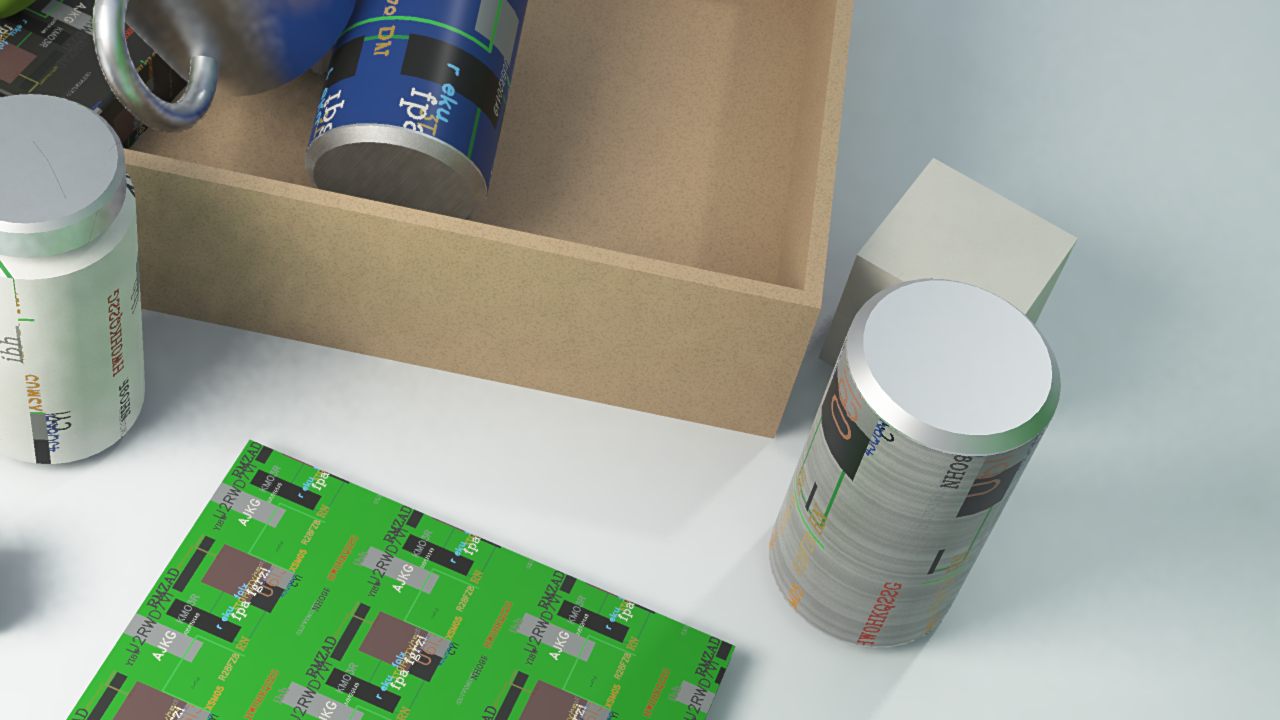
**Question:** distance camera the can at pixel column 911, row 459
(in millimeters) Tell me briefly.
**Answer:** Estimated at 611 mm.

**Question:** Compute the depth of the point at column 534, row 81 in camera coordinates. (in millimeters) Tell me briefly.
**Answer:** It's 830 mm away.

**Question:** Is the gap between the camera and the point at column 345, row 125 smaller than 1300 mm?
**Answer:** yes

**Question:** please estimate depth for the point at column 223, row 189
(in millimeters) Tell me briefly.
**Answer:** It's about 680 mm away.

**Question:** How far back from the lens is the point at column 117, row 91 in millimeters? Tell me briefly.
**Answer:** Depth: 672 mm.

**Question:** Tell me how far into the scene the point at column 1005, row 200 sits, measured from the camera. (in millimeters) Tell me briefly.
**Answer:** Approximately 750 mm.

**Question:** Give the 3D distance separating the can at pixel column 911, row 459 and the point at column 223, row 189. (in millimeters) Tell me briefly.
**Answer:** Best guess: 242 mm.

